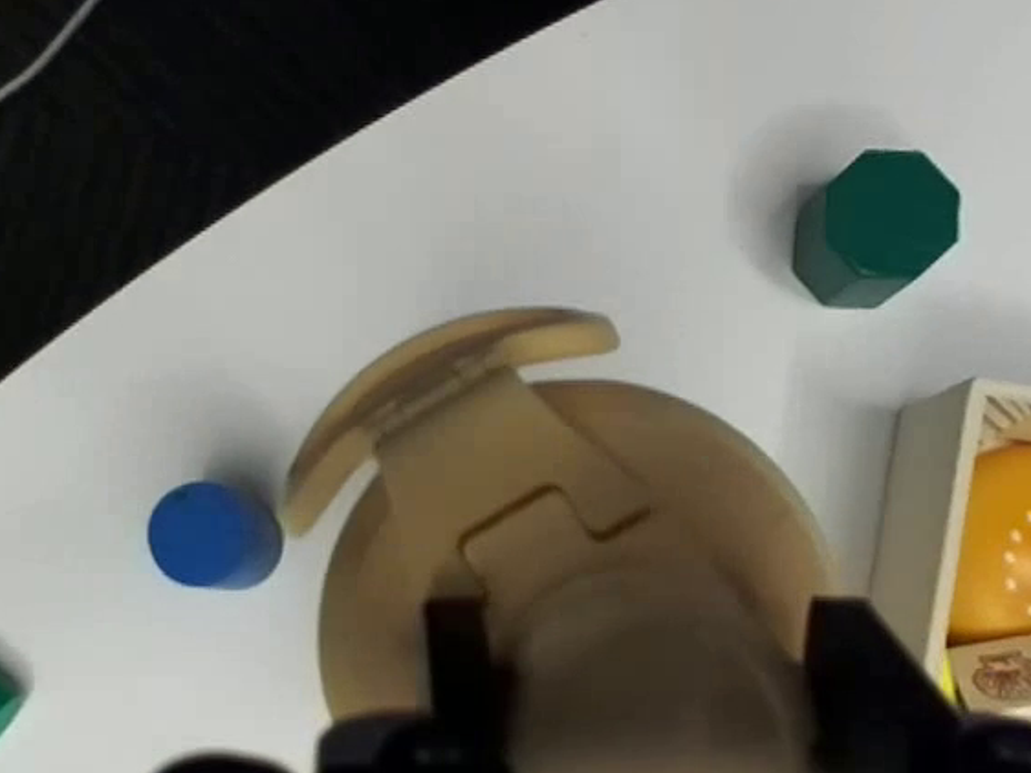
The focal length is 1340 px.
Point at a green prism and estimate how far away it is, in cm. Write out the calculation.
Pixel: (878, 220)
Edge pixels: (829, 182), (916, 276)
Span in the image = √((916 - 829)² + (276 - 182)²) = 128 px
Real span ≈ 3.7 cm
Depth = focal length · real span / span in the image = 1340 · 3.7 / 128 = 38.7 cm
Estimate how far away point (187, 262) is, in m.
0.432
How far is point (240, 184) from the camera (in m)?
1.248
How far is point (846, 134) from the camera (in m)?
0.424
